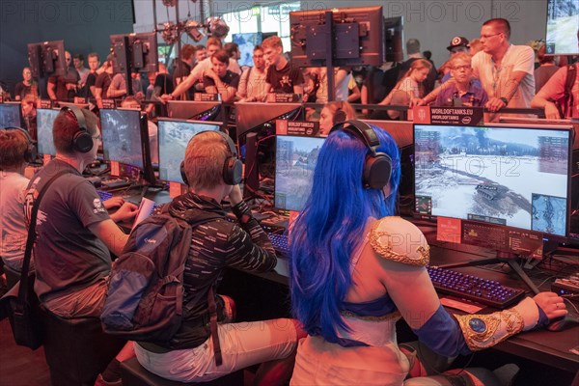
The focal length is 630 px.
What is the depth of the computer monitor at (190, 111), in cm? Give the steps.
Edges: (166, 109), (220, 111)
True span ≈ 33.5 cm
Span in pixels = √((220 - 166)² + (111 - 109)²) = 54 px
Depth = focal length · true span / span in pixels = 630 · 33.5 / 54 = 390.8 cm
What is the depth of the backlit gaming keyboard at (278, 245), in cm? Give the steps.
Edges: (278, 234), (278, 256)
True span ≈ 8.6 cm
Span in pixels = 256 - 234 = 22 px
Depth = focal length · true span / span in pixels = 630 · 8.6 / 22 = 246.3 cm
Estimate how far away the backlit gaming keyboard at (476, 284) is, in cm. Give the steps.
Edges: (427, 268), (525, 296)
True span ≈ 30.4 cm
Span in pixels = √((525 - 427)² + (296 - 268)²) = 102 px
Depth = focal length · true span / span in pixels = 630 · 30.4 / 102 = 187.8 cm
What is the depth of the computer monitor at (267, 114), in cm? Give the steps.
Edges: (236, 134), (302, 104)
True span ≈ 38.2 cm
Span in pixels = √((302 - 236)² + (134 - 104)²) = 72 px
Depth = focal length · true span / span in pixels = 630 · 38.2 / 72 = 334.2 cm
